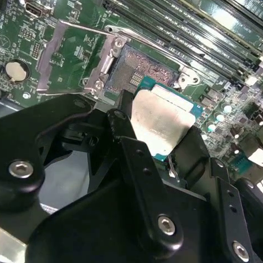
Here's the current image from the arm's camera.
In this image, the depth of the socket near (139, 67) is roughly 0.212 meters.
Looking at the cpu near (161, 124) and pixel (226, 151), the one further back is pixel (226, 151).
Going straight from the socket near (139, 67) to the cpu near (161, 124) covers 0.088 meters.
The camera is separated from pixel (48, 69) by 0.167 meters.
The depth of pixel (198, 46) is 0.198 meters.
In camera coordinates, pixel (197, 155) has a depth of 0.132 meters.
